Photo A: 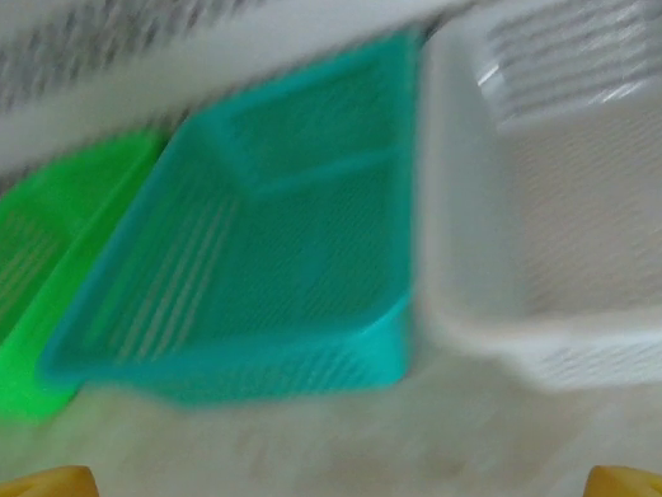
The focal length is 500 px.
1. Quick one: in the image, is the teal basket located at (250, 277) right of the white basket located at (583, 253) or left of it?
Left.
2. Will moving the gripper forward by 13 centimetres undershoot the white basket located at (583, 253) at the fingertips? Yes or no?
Yes.
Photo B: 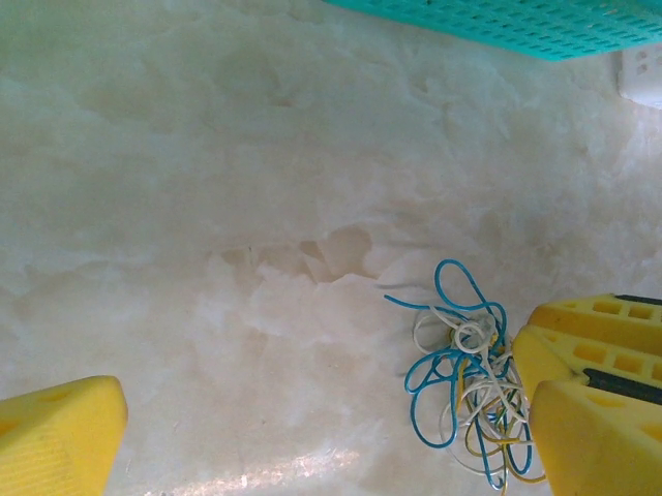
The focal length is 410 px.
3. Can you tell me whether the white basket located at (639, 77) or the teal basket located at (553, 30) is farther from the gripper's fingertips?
The white basket.
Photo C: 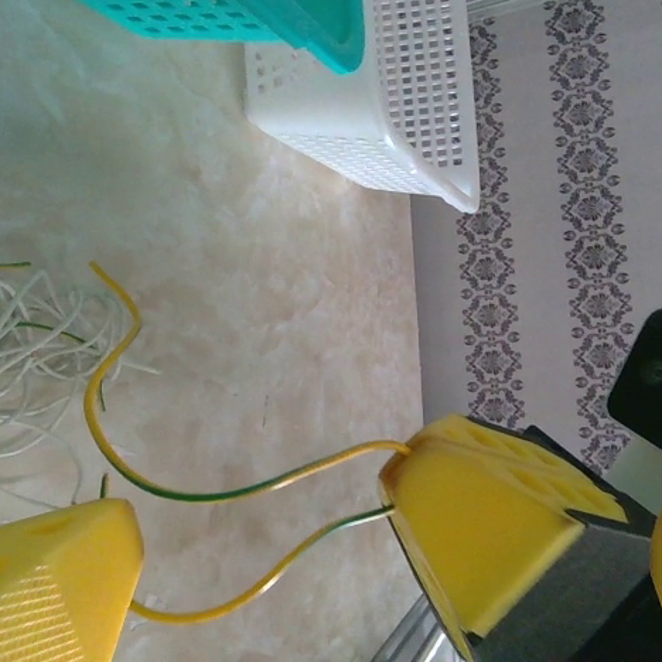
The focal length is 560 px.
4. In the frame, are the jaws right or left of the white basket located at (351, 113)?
Right.
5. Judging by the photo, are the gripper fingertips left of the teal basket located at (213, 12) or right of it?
Right.
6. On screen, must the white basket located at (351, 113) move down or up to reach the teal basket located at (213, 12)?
Up.
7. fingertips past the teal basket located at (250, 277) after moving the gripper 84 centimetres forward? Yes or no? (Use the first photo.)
Yes.
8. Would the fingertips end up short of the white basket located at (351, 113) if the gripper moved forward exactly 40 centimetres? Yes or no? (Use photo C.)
No.
